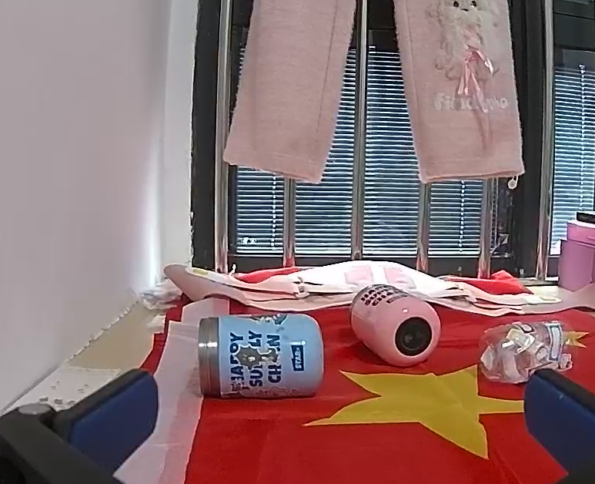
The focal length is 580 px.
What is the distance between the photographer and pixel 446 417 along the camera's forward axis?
47.7cm

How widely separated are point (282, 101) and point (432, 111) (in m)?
0.26

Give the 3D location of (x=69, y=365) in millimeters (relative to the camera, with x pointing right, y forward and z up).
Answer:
(-252, 590, -135)

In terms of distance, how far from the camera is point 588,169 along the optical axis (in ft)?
3.63

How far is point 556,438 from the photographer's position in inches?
4.49

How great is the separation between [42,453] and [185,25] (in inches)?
44.87

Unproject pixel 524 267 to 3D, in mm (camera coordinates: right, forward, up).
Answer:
(467, 1127, -54)

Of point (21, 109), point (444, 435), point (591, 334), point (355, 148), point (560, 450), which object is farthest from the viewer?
point (355, 148)

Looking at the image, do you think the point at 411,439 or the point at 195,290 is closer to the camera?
the point at 411,439

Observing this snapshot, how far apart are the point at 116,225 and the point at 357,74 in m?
0.52

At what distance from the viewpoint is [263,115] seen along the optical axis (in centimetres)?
96.3

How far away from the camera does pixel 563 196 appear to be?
1.13m

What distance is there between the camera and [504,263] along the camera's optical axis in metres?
1.15

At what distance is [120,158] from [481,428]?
637mm

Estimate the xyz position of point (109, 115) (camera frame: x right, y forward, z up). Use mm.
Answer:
(-267, 774, 177)

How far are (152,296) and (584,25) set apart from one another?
3.384 ft

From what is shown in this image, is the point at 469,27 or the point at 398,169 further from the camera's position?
the point at 398,169

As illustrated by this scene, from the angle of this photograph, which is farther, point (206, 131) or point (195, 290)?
point (206, 131)

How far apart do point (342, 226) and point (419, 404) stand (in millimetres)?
626

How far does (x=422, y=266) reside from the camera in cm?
107.8

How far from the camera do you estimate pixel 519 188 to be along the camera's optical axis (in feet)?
3.67

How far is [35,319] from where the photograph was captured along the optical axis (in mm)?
539

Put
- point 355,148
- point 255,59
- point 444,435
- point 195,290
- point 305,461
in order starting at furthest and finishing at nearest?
point 355,148, point 255,59, point 195,290, point 444,435, point 305,461
